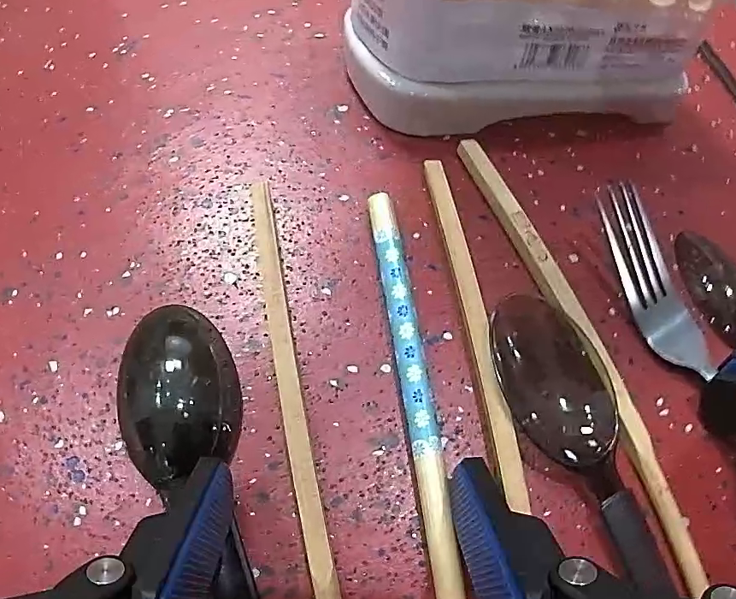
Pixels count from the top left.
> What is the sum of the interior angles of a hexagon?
The interior angles of a hexagon sum to 720 degrees.
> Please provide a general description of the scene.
Several wooden chopsticks, dark spoons and a fork are laid out on a red, speckled surface. A white object bearing a barcode label stands behind them. Two gripper fingers with blue ridged pads appear at the bottom edge.
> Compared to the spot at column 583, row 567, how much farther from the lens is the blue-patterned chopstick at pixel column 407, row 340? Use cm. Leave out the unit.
7.6
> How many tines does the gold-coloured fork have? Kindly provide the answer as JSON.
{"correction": "The fork is silver-coloured, not gold-coloured.", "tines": 4}
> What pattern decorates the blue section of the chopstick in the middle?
Small white and dark blue flowers
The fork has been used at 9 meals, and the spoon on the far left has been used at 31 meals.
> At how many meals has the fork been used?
The fork has been used at 9 meals.
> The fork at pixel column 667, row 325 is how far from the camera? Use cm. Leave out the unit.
15.7
